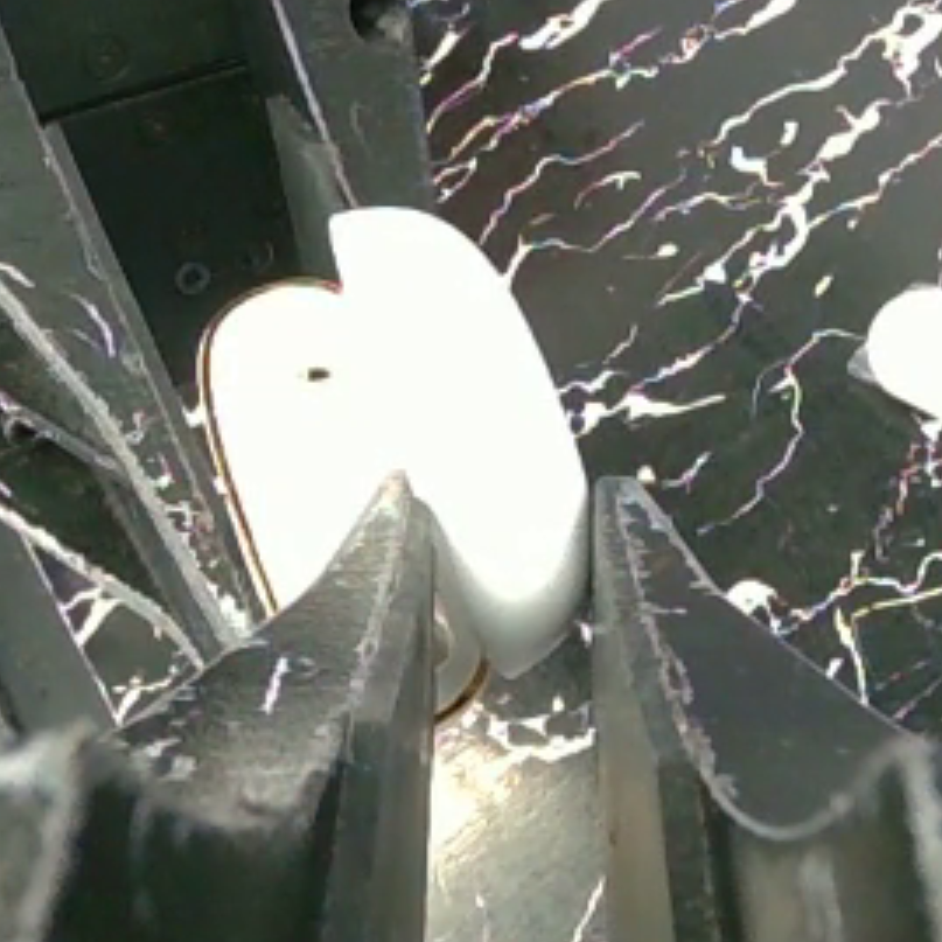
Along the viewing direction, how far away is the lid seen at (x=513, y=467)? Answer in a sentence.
From the viewpoint of this photo, the lid seen at (x=513, y=467) is 13.4cm away.
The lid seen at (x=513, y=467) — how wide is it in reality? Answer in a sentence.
The width across the lid seen at (x=513, y=467) works out to 1.8cm.
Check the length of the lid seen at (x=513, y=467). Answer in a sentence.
The estimated length of the lid seen at (x=513, y=467) is 5.0cm.
